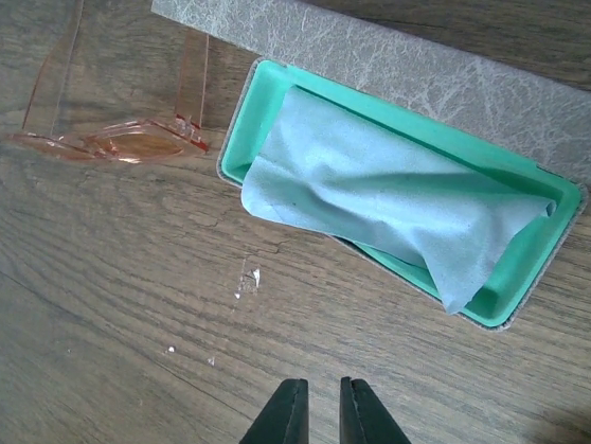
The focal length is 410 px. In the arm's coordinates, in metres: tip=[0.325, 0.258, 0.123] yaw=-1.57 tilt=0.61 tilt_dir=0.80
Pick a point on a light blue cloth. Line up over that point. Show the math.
Light blue cloth: at (332, 174)
Going straight down, the gripper lands at: (428, 322)
Gap right in the image ≈ -0.045 m
Gap up in the image ≈ 0.070 m
Image right, in the arm's axes = (cos(yaw), sin(yaw)) = (cos(-1.57), sin(-1.57)) = (0.001, -1.000)
Image up, in the arm's axes = (-sin(yaw), cos(yaw)) = (1.000, 0.001)
Move = gap right × image right + gap up × image up = -0.045 × (0.001, -1.000) + 0.070 × (1.000, 0.001) = (0.070, 0.045) m
Goal = tip + move = (0.325, 0.258) + (0.070, 0.045) = (0.395, 0.303) m
Length of the move = √(0.070² + 0.045²) = 0.083 m
Lined up before moving (within 0.02 m)? 0.083 ≥ 0.02, so no
